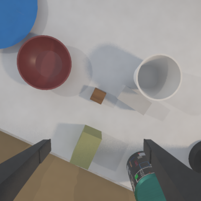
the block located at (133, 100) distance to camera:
0.378 meters
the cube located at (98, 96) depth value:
0.397 meters
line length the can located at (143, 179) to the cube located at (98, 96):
0.182 meters
